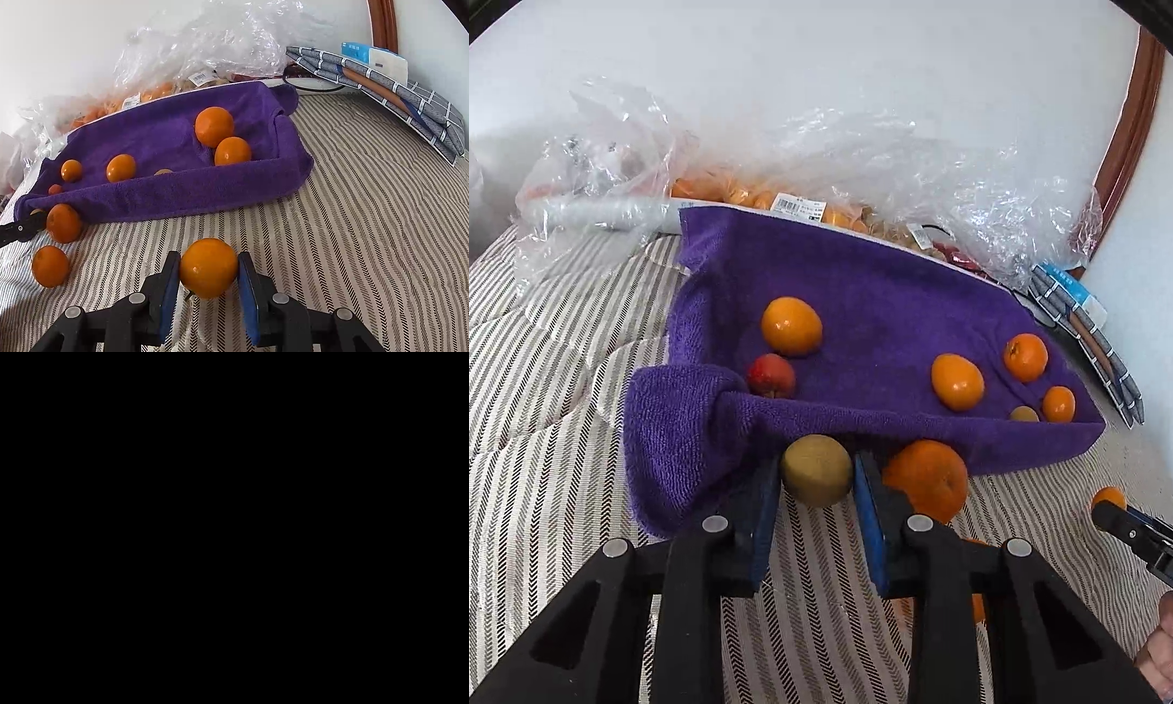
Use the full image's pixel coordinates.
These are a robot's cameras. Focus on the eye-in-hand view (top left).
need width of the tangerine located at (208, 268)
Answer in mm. about 30mm
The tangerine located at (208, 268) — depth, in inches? about 4.1in
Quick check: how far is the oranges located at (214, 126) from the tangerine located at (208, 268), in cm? about 14.3cm
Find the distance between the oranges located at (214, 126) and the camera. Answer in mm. about 199mm
